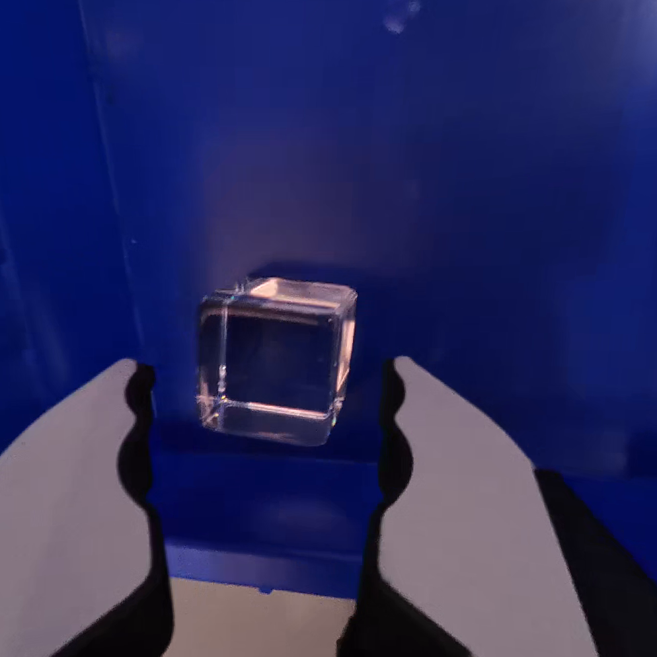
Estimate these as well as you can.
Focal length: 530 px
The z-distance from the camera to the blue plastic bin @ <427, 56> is 15.4 cm.
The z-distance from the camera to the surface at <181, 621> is 22.1 cm.
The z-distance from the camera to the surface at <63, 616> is 5.9 cm.
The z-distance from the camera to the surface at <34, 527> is 7.1 cm.
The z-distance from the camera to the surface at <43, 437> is 9.0 cm.
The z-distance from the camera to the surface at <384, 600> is 6.7 cm.
